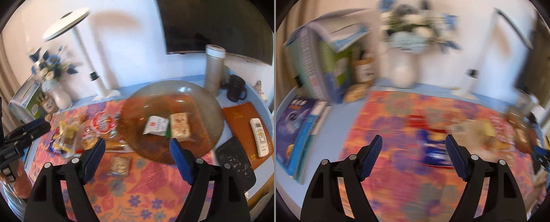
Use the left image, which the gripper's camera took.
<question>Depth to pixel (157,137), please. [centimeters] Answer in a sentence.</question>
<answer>Seen from the camera, pixel (157,137) lies at a depth of 28.6 cm.</answer>
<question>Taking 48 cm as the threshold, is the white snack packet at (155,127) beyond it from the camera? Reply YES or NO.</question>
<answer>NO</answer>
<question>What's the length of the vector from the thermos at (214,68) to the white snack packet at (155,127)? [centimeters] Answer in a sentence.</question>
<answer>The direct distance between the thermos at (214,68) and the white snack packet at (155,127) works out to 28.5 cm.</answer>
